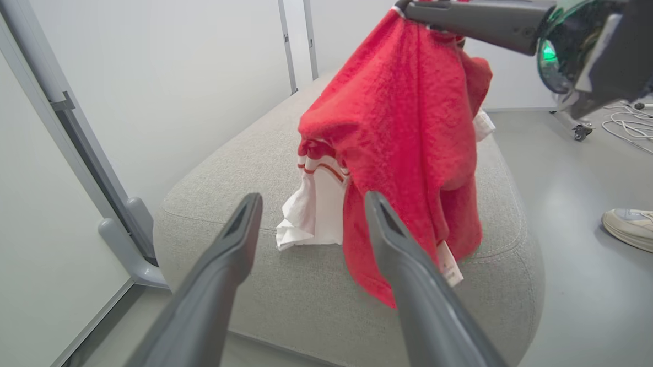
the spot at pixel <612, 169> distance to camera: 90.1 centimetres
the seat at <243, 173> depth estimate: 42.2 centimetres
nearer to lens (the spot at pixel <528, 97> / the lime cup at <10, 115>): can't see any lime cup
the spot at pixel <528, 308> depth: 27.2 centimetres
